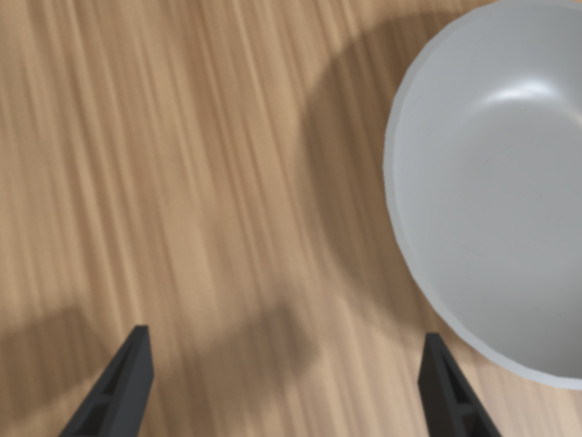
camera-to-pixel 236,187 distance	7.4 inches
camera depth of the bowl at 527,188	8.1 inches
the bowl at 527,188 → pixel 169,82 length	5.0 inches
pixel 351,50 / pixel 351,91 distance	0.6 inches
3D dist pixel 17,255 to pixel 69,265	0.6 inches
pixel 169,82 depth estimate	7.5 inches
